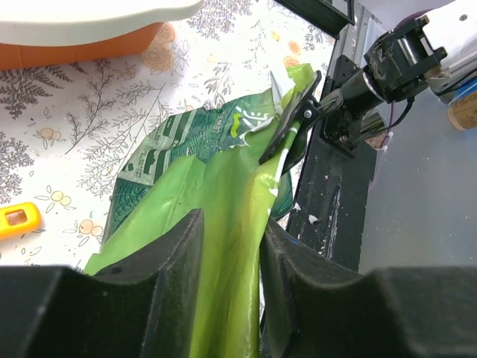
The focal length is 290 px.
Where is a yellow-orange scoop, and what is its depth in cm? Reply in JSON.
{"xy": [20, 219], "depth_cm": 22.1}
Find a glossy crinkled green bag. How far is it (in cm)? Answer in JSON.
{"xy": [226, 183], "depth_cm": 17.5}
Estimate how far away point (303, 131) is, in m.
0.17
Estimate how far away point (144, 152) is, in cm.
23.4
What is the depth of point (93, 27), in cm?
20.2
